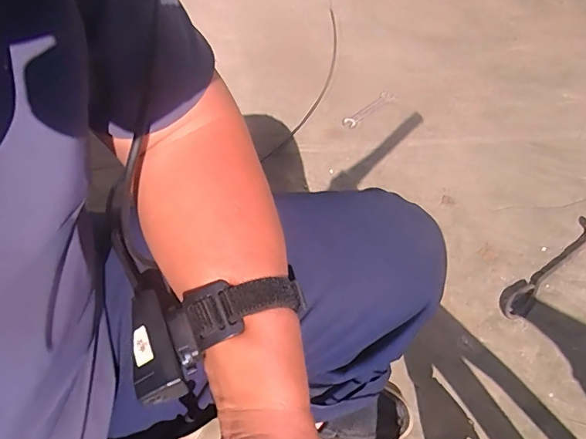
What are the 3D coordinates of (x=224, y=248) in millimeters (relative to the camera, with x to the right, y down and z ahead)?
(-44, 18, 302)

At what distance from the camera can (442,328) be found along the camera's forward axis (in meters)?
0.800

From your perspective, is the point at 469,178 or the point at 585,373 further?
the point at 469,178

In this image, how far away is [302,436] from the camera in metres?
0.266

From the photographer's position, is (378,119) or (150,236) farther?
(378,119)

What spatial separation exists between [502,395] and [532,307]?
0.171m

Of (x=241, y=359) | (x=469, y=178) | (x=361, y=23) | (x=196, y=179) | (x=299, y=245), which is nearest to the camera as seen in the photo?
(x=241, y=359)

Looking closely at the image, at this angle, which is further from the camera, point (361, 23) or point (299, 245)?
point (361, 23)

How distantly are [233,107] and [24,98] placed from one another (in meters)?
0.166

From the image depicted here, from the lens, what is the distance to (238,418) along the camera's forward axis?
27.7 cm

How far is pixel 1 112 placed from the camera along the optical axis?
0.647ft

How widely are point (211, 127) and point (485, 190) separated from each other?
0.741 metres

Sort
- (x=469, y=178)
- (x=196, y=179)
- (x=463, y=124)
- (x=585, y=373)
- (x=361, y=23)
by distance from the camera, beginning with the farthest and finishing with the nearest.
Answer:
(x=361, y=23) > (x=463, y=124) > (x=469, y=178) > (x=585, y=373) > (x=196, y=179)

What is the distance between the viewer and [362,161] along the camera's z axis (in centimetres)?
99.1

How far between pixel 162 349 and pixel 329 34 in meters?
1.122

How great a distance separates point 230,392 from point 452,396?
577 mm

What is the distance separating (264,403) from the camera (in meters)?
0.274

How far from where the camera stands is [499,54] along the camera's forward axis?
1.154 m

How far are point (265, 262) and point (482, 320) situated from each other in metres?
0.625

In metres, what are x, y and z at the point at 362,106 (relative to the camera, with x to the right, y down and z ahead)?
(0.166, -0.267, 1.091)

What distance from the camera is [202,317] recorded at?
0.295 meters

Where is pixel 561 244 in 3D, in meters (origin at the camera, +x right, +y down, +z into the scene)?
(0.517, 0.047, 0.861)

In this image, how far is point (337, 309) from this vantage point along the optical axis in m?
0.347
